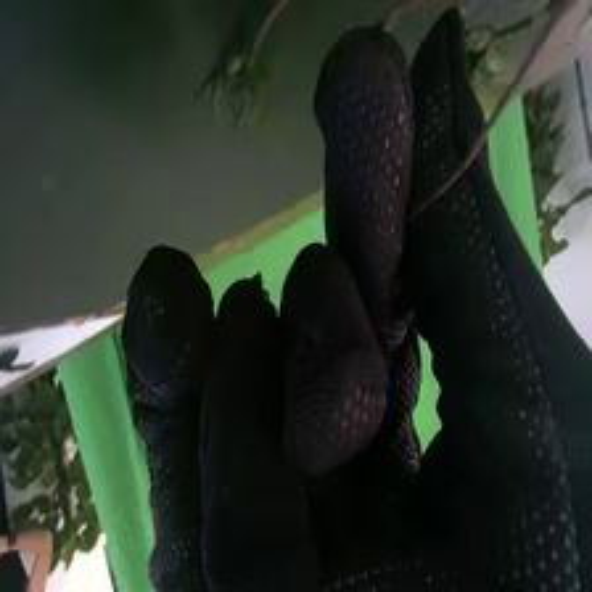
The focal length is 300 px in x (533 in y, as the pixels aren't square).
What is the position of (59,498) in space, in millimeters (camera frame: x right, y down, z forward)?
(-2017, 968, 2492)

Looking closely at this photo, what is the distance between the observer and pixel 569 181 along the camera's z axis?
2333 millimetres

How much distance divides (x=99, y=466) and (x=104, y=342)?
0.962ft

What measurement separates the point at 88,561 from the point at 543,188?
14.815ft

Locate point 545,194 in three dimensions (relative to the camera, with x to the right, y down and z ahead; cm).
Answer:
(201.7, -45.9, 241.7)

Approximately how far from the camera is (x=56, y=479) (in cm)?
247.3

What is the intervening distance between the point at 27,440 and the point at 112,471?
1837 mm

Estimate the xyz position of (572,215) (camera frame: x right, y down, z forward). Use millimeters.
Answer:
(2161, -350, 2342)

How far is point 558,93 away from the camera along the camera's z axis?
234.2 centimetres

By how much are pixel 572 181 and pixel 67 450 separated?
432.3cm

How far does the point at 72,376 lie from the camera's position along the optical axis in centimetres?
122.9

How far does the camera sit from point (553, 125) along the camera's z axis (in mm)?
2406

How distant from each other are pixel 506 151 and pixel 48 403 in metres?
3.251

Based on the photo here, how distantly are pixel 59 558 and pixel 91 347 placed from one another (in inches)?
79.72

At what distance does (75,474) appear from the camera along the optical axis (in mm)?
2558

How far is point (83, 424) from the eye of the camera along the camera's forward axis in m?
1.233

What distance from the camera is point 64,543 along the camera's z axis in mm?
2511

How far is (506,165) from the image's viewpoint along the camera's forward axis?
1137mm
